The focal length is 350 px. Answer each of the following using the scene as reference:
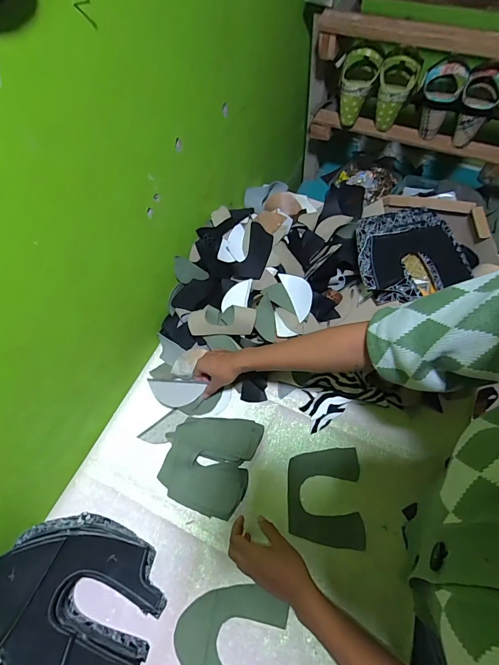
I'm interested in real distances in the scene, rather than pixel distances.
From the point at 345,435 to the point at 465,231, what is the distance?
48.3 cm

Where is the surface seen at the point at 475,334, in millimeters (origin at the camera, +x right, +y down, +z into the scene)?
(190, 2, 296)

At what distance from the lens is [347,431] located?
0.648 m

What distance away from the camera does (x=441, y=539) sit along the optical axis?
0.294 m

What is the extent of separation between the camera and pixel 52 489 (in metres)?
0.603

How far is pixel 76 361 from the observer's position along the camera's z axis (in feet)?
1.813

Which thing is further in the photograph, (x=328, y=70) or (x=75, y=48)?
(x=328, y=70)

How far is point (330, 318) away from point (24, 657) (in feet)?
2.299

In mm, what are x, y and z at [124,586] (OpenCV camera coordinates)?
(-191, 388, 538)

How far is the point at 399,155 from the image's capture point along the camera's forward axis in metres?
1.146

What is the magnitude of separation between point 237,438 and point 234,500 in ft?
0.338

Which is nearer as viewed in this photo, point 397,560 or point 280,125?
point 397,560

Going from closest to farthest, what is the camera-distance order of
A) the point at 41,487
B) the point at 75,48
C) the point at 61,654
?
the point at 75,48 < the point at 61,654 < the point at 41,487

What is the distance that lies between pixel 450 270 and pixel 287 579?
602 mm

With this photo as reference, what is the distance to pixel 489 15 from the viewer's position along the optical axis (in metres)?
0.736

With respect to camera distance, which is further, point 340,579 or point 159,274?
point 159,274

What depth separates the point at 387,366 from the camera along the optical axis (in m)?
0.412

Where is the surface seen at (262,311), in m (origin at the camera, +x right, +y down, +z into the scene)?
(0.026, -0.042, 0.716)

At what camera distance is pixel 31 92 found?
0.338 meters

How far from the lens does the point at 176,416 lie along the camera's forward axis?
2.218ft

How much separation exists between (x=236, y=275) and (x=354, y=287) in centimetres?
23.5

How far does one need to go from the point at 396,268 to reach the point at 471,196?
54.5 centimetres

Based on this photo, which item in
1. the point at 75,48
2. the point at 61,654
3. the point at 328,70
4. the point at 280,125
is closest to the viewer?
the point at 75,48
